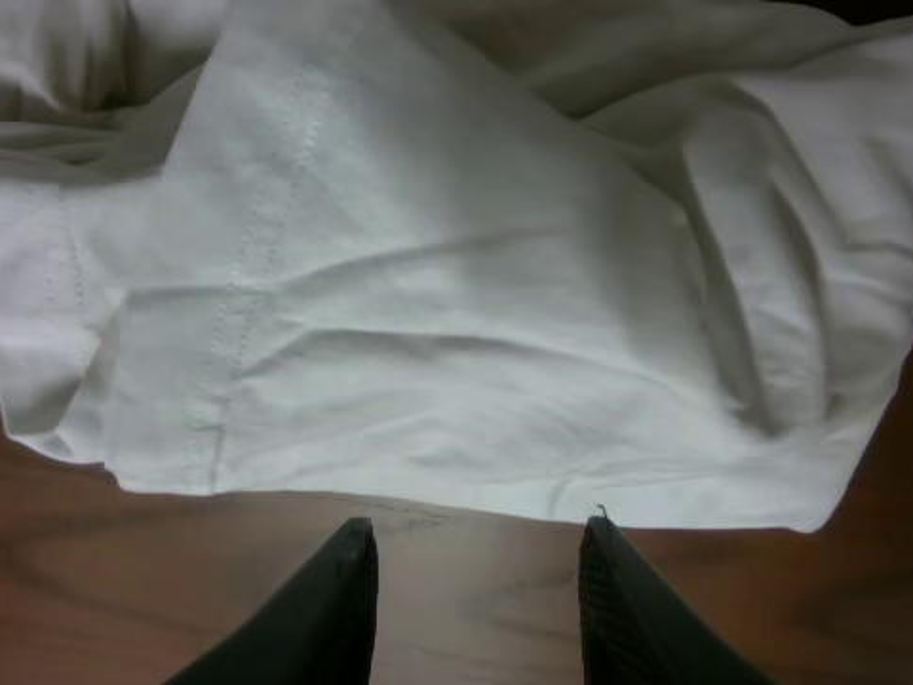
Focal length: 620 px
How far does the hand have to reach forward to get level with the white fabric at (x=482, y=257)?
45 millimetres
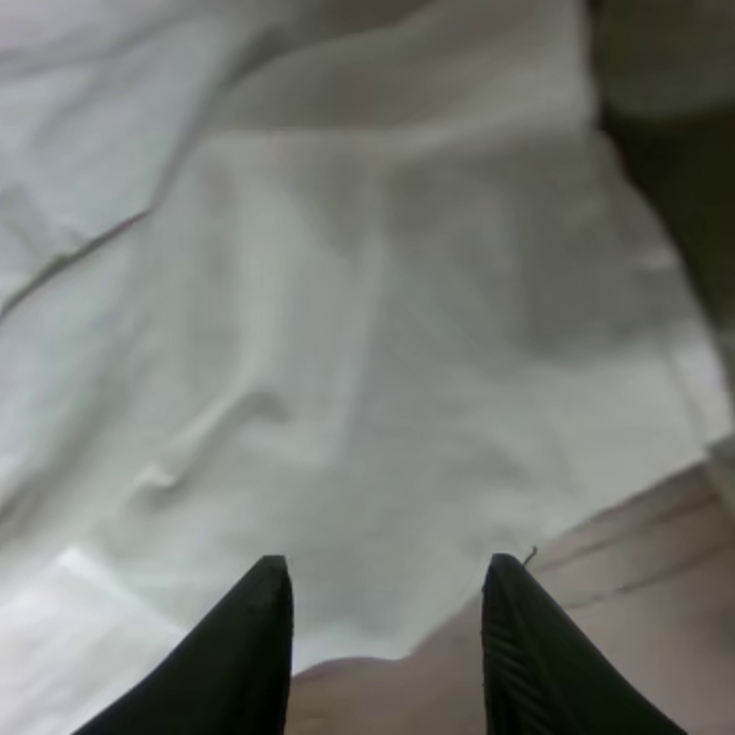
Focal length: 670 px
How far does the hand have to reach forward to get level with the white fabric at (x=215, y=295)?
75 millimetres
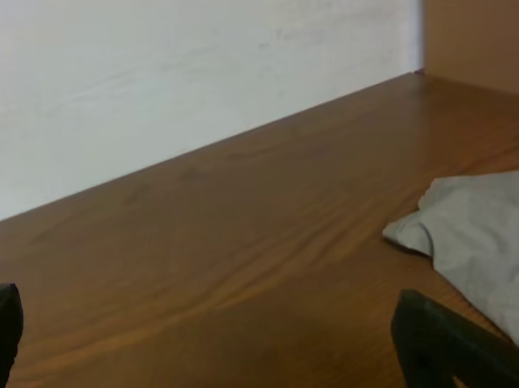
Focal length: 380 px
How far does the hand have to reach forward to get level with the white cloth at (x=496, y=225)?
176 millimetres
